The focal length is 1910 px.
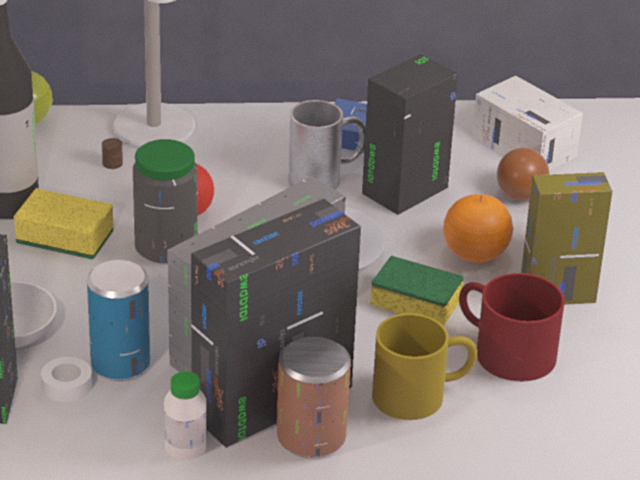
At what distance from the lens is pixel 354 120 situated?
2.393 meters

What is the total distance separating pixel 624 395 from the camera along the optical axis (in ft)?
6.907

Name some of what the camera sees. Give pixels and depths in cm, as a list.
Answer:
- box [526,121]: 243.6 cm

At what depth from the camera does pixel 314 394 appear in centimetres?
194.9

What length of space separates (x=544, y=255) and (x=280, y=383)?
1.285ft

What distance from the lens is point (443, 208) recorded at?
2.390 metres

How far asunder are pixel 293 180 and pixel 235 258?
0.500 metres

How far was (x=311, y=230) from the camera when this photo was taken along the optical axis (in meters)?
1.963

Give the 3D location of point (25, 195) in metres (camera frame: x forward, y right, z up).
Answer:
(2.330, -0.360, 0.054)

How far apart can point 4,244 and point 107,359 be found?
191 millimetres

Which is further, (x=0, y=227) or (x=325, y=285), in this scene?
(x=0, y=227)

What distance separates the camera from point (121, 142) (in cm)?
243.3

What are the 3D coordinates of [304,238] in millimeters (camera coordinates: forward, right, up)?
(1951, -16, 2)

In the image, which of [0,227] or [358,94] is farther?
[358,94]

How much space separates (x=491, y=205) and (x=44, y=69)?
2.902 feet

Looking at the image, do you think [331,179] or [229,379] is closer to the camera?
[229,379]

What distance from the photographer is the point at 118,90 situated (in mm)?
2892

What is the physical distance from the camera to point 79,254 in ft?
7.473
